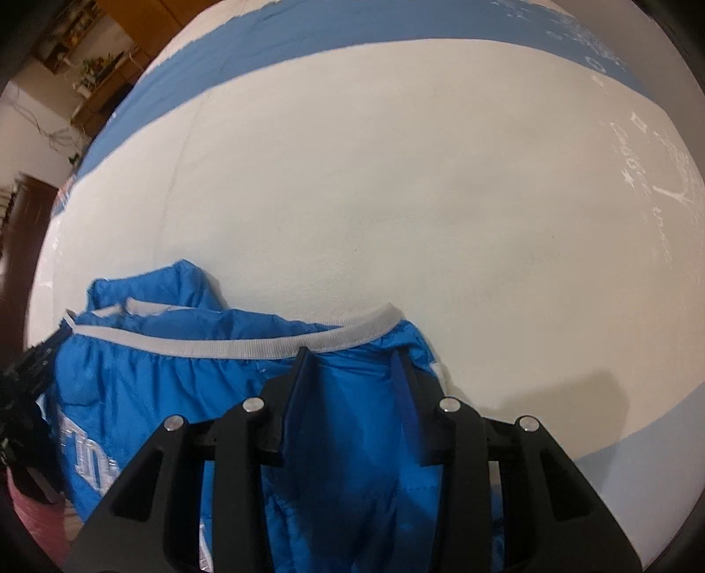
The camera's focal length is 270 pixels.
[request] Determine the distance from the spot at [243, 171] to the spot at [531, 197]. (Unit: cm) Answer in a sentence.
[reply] It's about 18.2 centimeters.
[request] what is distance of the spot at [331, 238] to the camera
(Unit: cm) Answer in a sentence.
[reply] I'd say 13.9 centimeters.
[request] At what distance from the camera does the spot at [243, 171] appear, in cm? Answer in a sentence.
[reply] I'd say 16.1 centimeters.
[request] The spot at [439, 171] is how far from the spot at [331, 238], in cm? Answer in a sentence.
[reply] They're about 7.1 centimeters apart.
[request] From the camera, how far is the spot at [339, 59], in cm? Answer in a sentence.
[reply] The camera is 16.8 centimeters from the spot at [339, 59].
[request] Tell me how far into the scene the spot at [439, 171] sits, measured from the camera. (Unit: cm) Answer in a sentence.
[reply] I'd say 13.4 centimeters.
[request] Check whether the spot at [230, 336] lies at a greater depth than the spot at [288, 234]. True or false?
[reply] false
